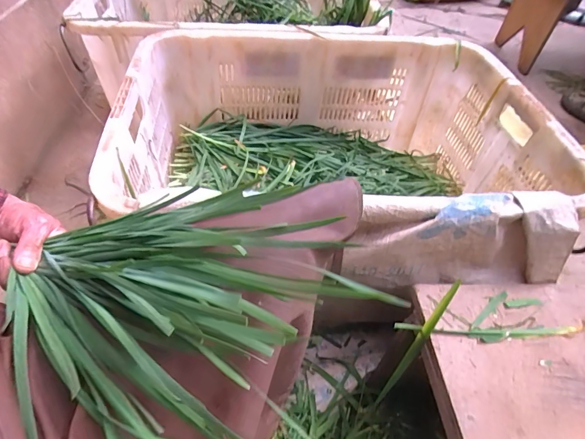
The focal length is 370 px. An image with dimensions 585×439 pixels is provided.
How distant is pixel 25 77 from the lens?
87.8cm

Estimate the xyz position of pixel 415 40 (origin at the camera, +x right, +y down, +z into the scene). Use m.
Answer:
(0.254, -0.370, 0.782)

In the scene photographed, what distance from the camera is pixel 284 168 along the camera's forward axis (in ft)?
2.443

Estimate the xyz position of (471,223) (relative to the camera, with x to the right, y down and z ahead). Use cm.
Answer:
(21.3, 0.5, 45.5)

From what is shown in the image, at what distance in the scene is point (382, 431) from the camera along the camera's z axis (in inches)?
22.63

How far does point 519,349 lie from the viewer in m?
0.435

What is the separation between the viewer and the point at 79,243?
1.179ft

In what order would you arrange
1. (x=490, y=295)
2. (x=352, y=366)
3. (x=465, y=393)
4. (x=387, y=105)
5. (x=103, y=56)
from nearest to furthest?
(x=465, y=393), (x=490, y=295), (x=352, y=366), (x=103, y=56), (x=387, y=105)

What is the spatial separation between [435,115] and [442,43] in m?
0.160

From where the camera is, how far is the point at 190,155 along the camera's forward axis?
787 millimetres

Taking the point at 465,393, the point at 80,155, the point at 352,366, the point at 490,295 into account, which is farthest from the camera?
the point at 80,155

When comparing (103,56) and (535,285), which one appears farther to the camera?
(103,56)

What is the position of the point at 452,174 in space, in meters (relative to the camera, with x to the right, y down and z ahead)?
(0.355, -0.101, 0.846)

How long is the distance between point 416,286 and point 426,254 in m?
0.043

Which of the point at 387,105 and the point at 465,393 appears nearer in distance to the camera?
the point at 465,393

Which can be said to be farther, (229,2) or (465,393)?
(229,2)

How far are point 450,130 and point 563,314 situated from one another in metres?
0.513

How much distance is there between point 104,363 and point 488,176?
71.3cm

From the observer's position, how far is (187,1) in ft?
3.422

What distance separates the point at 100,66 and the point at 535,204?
841 mm

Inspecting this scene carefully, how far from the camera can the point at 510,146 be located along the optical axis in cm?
67.8

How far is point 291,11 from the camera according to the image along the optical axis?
94.7cm

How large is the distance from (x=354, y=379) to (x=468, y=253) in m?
0.266
